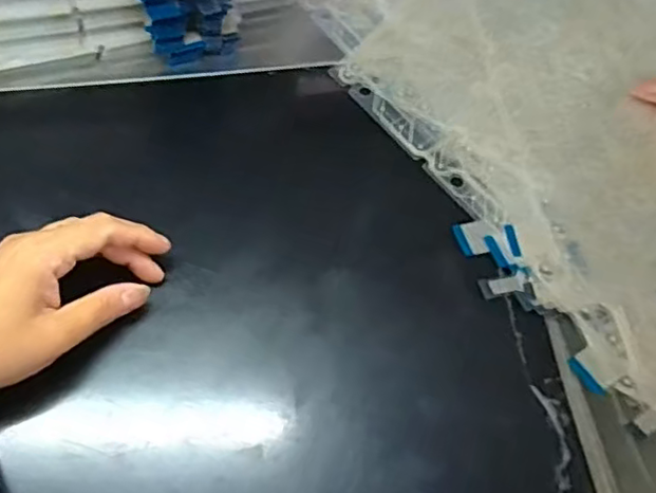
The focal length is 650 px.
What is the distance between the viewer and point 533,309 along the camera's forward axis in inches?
16.14

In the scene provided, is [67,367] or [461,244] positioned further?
[461,244]

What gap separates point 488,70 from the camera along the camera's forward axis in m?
0.483

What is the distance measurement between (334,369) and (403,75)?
0.222 metres

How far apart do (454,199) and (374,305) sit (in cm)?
9.3

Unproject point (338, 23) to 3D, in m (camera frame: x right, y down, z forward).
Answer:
(0.005, -0.171, 0.498)

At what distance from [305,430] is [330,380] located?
0.097 ft

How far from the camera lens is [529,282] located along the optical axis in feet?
1.363

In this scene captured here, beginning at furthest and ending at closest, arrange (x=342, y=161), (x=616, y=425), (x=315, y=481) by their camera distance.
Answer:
(x=342, y=161)
(x=616, y=425)
(x=315, y=481)

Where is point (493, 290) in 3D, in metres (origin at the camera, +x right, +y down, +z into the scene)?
(0.088, 0.022, 0.412)

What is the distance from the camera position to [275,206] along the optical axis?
1.393 ft

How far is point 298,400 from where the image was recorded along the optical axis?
0.360 metres

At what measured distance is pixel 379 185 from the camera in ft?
1.422

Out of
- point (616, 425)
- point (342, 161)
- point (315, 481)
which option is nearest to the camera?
point (315, 481)

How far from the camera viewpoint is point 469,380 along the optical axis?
38.2 centimetres

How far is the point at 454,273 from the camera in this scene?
412 mm

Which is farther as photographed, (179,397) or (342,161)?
(342,161)

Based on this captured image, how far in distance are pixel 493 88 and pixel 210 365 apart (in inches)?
10.75

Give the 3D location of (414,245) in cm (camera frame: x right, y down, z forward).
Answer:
(4.7, -0.3, 41.5)

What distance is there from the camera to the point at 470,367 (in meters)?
0.385

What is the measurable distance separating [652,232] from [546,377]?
0.116 metres

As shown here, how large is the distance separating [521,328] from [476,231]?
6.1cm

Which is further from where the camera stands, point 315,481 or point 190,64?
point 190,64
